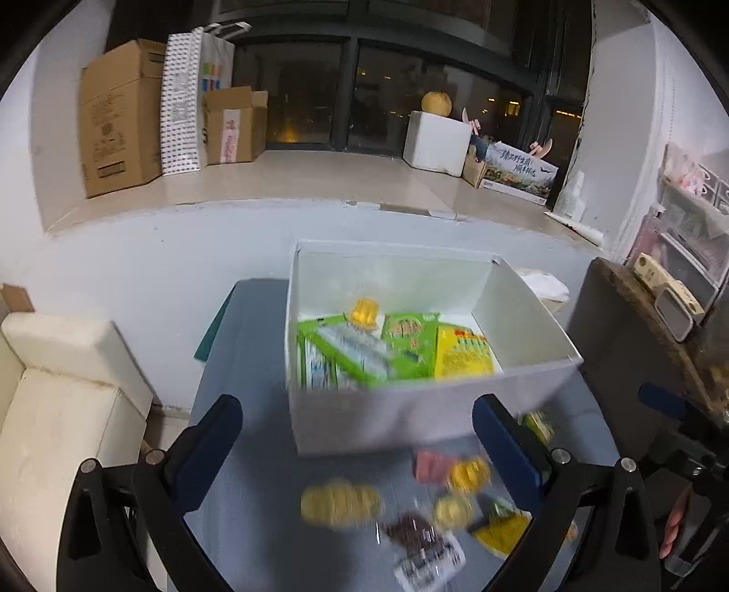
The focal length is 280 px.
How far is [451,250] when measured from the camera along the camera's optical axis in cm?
35.6

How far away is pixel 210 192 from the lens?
0.42m

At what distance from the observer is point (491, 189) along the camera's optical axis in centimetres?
71.9

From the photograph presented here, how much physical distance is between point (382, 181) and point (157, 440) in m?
1.04

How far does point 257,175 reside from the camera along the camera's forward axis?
0.51m

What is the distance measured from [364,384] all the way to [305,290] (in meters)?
0.15

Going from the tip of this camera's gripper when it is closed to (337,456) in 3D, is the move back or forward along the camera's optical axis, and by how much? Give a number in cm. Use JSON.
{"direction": "forward", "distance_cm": 11.9}

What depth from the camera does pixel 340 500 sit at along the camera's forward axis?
20.6 cm

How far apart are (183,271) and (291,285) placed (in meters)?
0.34

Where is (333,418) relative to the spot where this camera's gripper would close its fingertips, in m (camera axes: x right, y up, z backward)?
(-0.019, -0.040, -0.064)

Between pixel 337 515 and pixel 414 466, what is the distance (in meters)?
0.09

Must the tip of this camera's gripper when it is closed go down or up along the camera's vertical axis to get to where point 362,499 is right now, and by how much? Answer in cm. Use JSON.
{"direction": "down", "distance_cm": 13.0}

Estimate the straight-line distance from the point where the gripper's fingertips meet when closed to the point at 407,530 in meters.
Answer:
0.17

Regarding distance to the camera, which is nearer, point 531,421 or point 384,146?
point 531,421

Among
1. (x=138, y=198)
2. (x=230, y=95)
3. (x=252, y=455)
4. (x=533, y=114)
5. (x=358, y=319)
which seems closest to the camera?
(x=252, y=455)

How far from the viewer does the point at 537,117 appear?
0.71m

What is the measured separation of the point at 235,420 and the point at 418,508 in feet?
0.70

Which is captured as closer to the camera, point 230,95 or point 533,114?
point 230,95

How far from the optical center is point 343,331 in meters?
0.33

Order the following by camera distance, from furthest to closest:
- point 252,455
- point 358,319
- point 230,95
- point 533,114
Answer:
1. point 533,114
2. point 230,95
3. point 358,319
4. point 252,455

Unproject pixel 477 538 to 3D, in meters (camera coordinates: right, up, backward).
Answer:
(0.114, -0.216, -0.189)

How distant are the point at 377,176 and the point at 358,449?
22.04 inches

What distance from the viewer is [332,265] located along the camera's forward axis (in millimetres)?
345

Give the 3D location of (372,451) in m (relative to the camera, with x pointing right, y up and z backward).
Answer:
(0.012, -0.135, -0.257)

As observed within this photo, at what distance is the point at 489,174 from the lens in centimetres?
68.3

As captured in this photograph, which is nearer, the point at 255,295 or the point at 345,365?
the point at 345,365

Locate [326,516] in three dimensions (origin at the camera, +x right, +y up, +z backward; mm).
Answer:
(-29, -175, -198)
